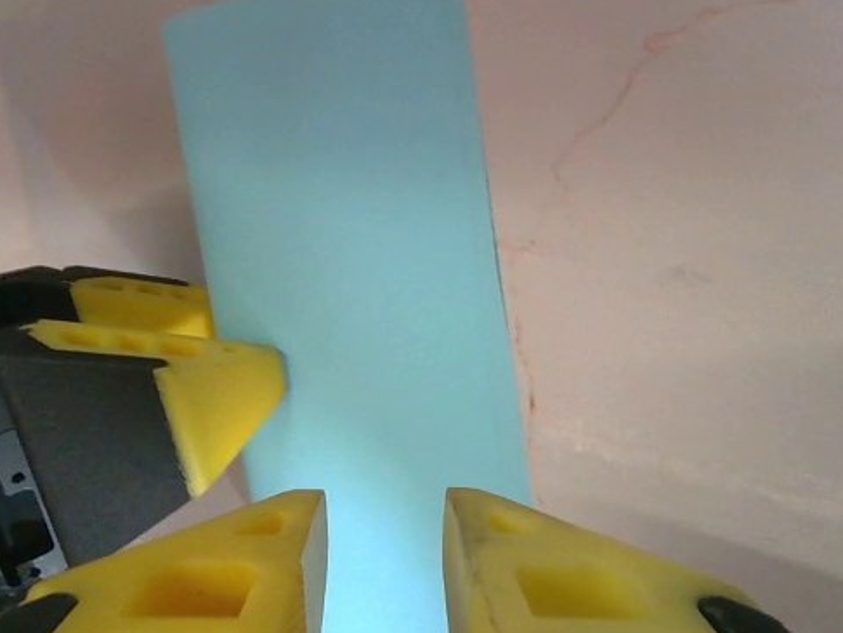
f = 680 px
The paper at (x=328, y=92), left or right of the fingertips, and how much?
Left by 1.5 cm

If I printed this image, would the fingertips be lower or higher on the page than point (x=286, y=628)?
Higher

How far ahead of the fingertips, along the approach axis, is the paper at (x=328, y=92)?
10.7 cm

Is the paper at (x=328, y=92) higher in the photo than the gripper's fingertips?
Yes

